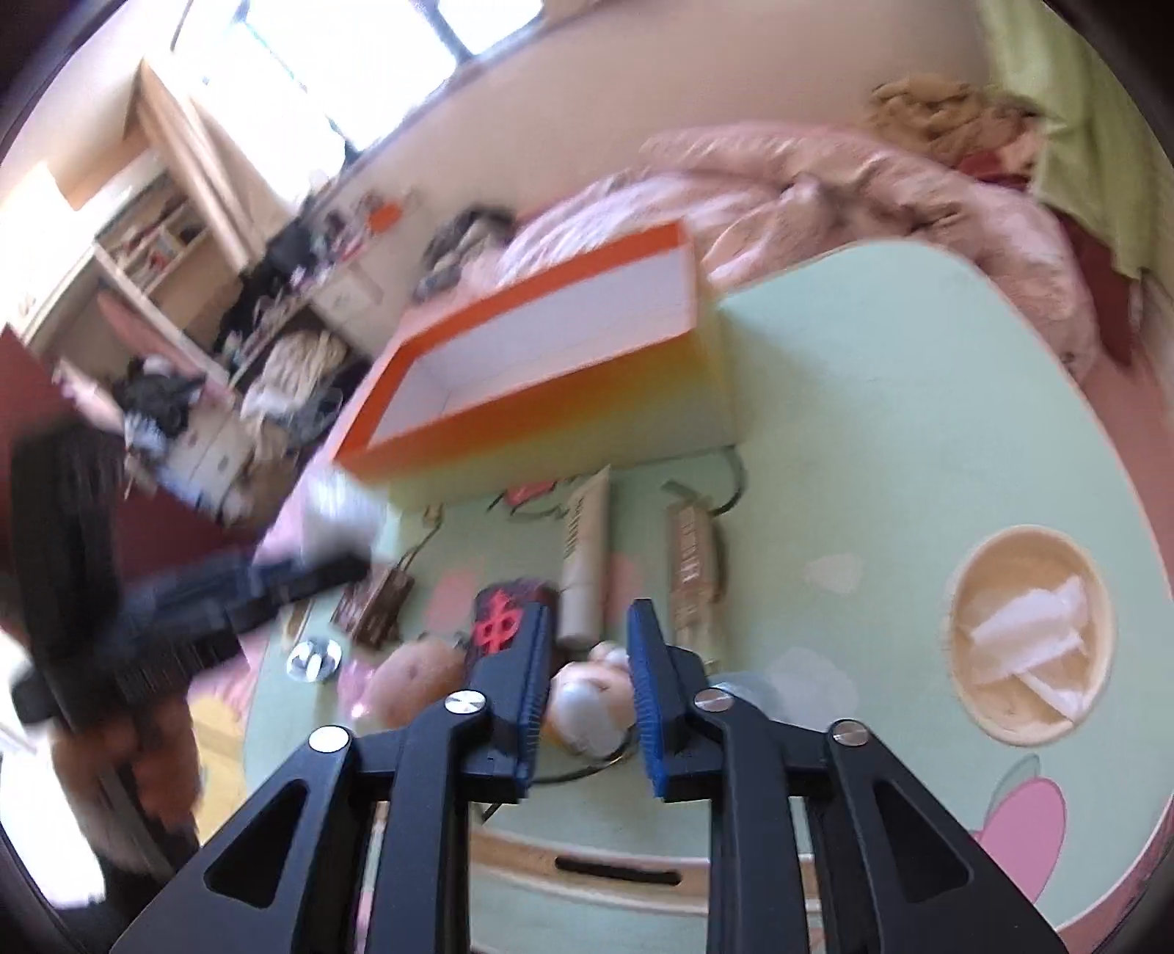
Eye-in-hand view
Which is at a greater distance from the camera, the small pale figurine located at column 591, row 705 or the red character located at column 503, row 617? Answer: the red character
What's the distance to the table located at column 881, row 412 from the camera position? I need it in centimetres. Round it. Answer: 17 centimeters
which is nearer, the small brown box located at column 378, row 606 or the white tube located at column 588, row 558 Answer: the white tube
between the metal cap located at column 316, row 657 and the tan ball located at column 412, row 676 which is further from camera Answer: the metal cap
